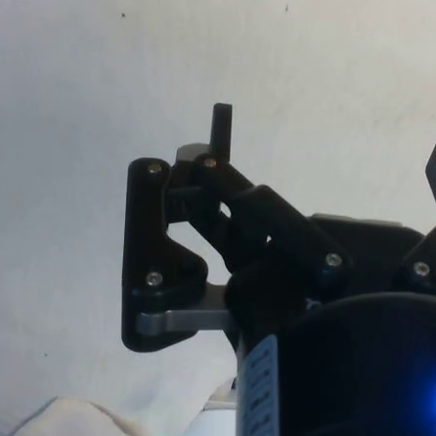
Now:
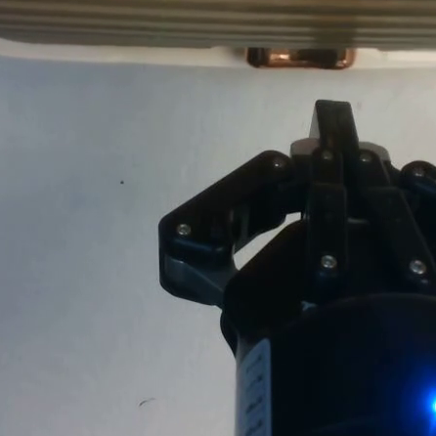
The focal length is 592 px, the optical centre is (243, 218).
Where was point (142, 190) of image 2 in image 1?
[144, 25]
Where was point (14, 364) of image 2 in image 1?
[33, 205]
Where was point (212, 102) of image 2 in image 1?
out of view
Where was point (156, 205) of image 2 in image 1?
[159, 42]
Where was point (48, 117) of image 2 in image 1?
out of view
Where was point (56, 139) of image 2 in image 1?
out of view
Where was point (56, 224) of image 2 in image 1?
[61, 63]
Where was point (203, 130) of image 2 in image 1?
out of view
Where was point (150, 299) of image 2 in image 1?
[157, 142]
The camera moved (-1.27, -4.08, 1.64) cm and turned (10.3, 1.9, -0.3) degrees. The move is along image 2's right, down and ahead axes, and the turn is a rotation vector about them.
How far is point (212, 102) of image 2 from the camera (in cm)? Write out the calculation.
Same point in image 1: out of view, so can't triangulate
Depth by eye ≈ 40.9 cm
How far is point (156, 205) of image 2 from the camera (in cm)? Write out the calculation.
Same point in image 1: (159, 42)
Lens distortion: small
Corrected for the turn = (159, 42) rotated by (-10.3, -1.9, 0.3) degrees = (143, 152)
Disparity in y = 152 − 205 = -53 px
Pixels from centre = 152 − 218 = -66 px
Depth = (focal length × move down − pixels from centre × move ahead) / disparity = (592 × (-4.08) − (-66) × 1.64) / (-53) = (-2415.36 − (-108.24)) / (-53) = -2307.12 / (-53) = 43.5 cm
